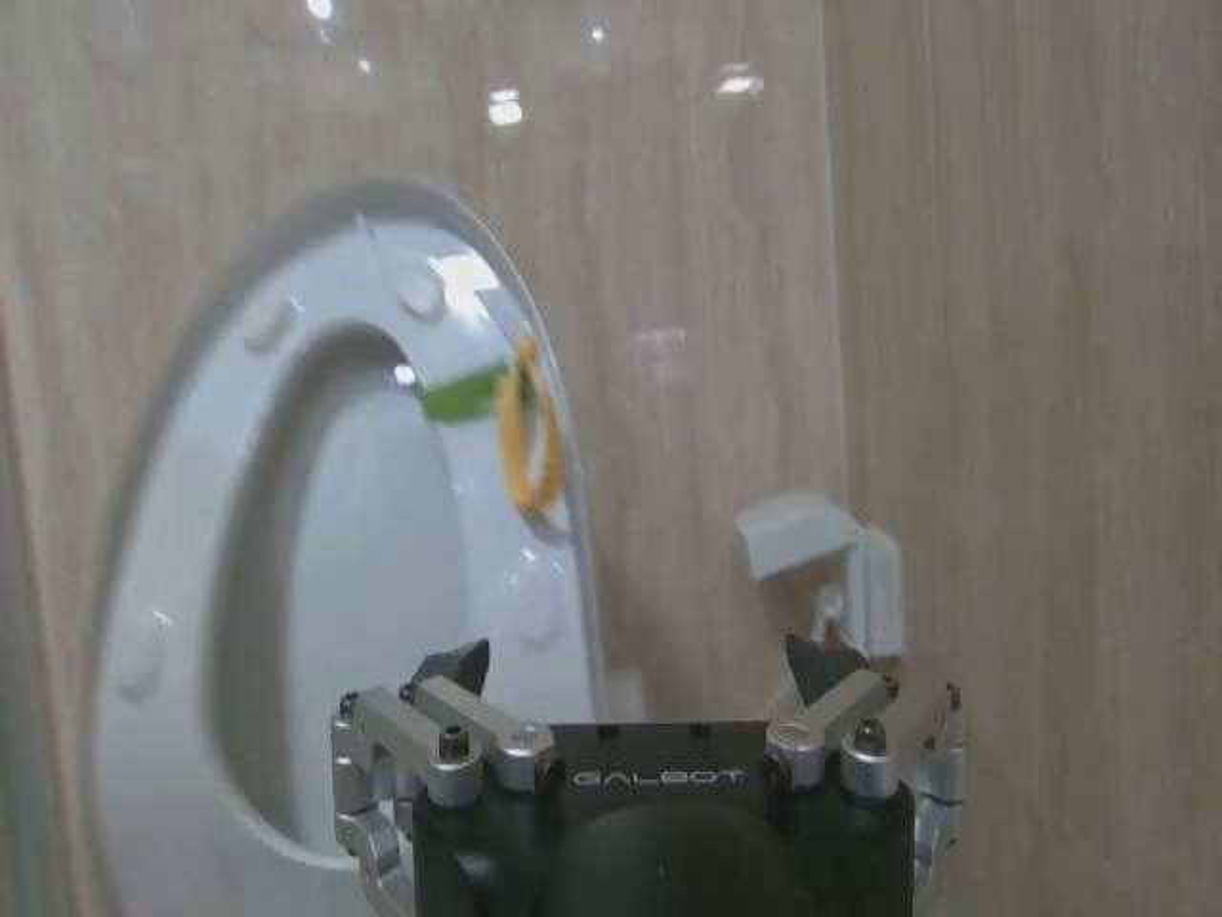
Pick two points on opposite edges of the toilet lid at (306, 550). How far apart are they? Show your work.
Actual size ~ 35.3 cm
Opposite edges: (115, 550), (589, 550)
Size in pixels = 589 - 115 = 474 px
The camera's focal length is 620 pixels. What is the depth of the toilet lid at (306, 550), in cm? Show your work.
Distance = focal length * actual size / size in pixels = 620 * 35.3 / 474 = 46.2 cm
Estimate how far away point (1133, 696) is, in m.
0.327
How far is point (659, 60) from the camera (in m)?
0.728
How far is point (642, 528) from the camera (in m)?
0.763
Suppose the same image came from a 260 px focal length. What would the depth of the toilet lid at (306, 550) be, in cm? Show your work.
Distance = focal length * actual size / size in pixels = 260 * 35.3 / 474 = 19.4 cm
